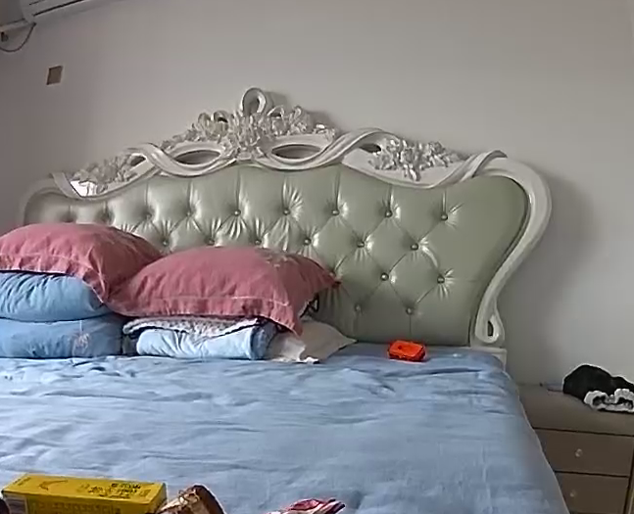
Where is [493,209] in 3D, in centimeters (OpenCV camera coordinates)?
(59.4, -18.1, 200.7)

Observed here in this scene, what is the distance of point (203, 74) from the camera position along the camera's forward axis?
2419 millimetres

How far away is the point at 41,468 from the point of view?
0.572 meters

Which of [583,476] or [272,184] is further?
[272,184]

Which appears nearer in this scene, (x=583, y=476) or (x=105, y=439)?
(x=105, y=439)

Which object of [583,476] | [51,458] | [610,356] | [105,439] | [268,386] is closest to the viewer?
[51,458]

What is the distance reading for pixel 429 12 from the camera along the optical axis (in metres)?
2.233

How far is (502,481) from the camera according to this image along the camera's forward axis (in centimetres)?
58.3

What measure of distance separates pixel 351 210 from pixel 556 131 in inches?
31.97

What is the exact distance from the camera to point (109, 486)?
40.7cm

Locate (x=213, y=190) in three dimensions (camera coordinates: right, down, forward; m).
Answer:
(-0.391, -0.263, 2.278)

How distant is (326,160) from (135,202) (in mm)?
777

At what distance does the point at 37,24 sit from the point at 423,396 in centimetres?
270.2

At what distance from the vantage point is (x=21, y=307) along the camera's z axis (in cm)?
182.3

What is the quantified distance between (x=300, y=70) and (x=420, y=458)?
1946 mm

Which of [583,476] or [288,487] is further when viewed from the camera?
[583,476]

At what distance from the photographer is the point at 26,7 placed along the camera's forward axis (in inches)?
102.43

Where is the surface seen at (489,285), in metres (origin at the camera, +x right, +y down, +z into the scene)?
(0.580, 0.082, 1.988)

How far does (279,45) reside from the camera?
2.357 meters

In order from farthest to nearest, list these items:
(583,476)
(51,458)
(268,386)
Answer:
(583,476)
(268,386)
(51,458)

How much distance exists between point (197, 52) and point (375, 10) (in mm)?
745

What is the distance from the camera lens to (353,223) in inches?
83.44

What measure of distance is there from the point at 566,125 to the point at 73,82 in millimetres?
2096
